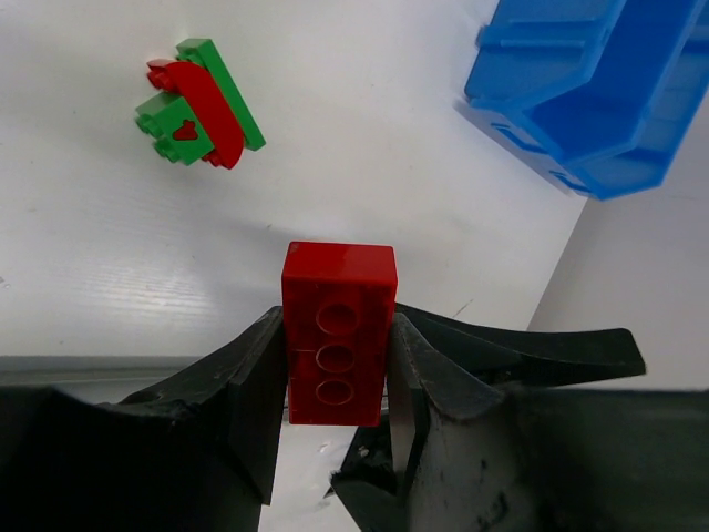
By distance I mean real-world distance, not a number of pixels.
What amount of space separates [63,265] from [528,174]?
49.7cm

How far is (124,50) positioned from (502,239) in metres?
0.458

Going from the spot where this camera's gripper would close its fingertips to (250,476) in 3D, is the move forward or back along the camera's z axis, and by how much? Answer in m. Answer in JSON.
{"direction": "back", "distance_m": 0.061}

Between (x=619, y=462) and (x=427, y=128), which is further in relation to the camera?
(x=427, y=128)

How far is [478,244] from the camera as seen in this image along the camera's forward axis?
1.707ft

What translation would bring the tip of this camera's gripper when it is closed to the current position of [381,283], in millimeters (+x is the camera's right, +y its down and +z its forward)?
(14, -13, -29)

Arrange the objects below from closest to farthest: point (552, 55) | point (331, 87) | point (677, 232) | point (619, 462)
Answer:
point (619, 462) < point (331, 87) < point (552, 55) < point (677, 232)

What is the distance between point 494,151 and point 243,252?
303 millimetres

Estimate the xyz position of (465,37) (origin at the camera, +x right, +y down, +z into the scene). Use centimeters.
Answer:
(9.8, -20.5, 38.0)

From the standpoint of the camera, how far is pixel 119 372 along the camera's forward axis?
0.958ft

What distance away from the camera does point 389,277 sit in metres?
0.122

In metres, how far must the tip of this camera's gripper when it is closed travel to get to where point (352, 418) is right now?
0.035

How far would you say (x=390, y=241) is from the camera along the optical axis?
41.7 cm

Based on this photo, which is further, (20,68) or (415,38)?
(415,38)

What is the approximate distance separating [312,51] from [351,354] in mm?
237

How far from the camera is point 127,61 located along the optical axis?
0.227 m

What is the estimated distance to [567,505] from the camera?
3.0 centimetres

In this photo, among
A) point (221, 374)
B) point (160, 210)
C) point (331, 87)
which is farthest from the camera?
point (331, 87)

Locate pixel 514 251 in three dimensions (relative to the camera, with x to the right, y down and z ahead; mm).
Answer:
(217, -26, 588)

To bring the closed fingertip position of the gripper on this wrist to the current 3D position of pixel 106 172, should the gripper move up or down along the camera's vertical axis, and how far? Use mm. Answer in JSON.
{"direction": "up", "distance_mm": 71}

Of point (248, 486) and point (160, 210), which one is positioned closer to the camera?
point (248, 486)

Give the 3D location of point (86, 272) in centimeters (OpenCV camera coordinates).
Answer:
(-15.7, 0.1, 25.3)

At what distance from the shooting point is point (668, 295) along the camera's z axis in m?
0.632

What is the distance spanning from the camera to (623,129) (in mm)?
421

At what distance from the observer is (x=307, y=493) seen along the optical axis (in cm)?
48.2

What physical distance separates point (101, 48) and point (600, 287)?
0.725m

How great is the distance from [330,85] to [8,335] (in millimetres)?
254
